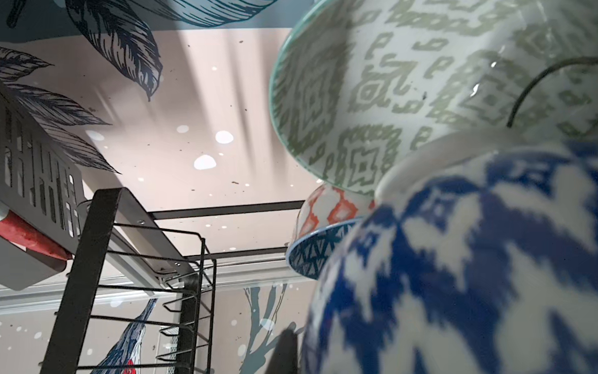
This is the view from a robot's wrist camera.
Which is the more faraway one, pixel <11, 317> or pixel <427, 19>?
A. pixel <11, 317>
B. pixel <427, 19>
A
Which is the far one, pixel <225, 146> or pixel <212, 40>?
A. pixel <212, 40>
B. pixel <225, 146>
B
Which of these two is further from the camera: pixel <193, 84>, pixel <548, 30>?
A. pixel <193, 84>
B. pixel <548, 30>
A
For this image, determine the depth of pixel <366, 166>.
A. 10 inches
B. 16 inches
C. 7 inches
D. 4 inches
C
